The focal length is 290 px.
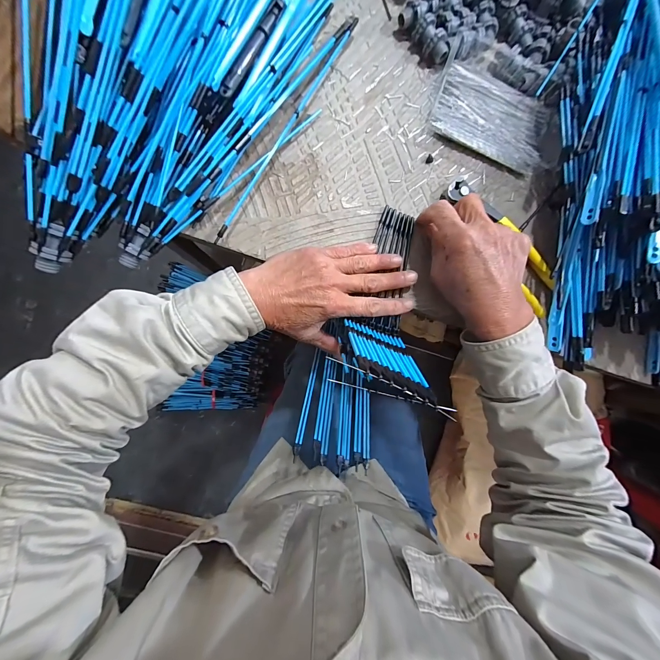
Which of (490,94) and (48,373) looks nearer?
(48,373)

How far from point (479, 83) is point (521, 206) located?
136mm

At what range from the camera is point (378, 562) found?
0.213 metres

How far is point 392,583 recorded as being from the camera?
19.5 centimetres

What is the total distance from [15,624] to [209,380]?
27.62 inches

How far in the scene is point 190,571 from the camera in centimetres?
20.5

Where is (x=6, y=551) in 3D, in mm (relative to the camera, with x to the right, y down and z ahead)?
(-165, 113, 148)

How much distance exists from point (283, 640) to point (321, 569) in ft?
0.156

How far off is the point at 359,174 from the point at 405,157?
0.054 metres

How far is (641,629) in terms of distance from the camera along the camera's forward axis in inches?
7.01

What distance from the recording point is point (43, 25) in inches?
7.78

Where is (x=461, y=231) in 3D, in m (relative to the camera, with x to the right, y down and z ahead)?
(0.108, -0.081, 0.238)

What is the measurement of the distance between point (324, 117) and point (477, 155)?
0.169 meters

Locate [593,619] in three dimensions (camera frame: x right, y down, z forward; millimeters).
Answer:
(165, 181, 181)

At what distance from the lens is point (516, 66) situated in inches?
11.72

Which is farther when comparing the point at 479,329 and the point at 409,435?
the point at 409,435

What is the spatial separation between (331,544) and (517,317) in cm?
23.8

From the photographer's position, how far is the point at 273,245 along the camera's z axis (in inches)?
11.22

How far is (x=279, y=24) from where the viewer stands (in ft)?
0.832

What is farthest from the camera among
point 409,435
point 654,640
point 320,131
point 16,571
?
point 409,435

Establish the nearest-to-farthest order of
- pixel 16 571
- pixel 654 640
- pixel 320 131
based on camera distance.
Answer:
pixel 16 571 < pixel 654 640 < pixel 320 131

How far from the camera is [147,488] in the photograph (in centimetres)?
96.2

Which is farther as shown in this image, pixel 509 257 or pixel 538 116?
pixel 538 116
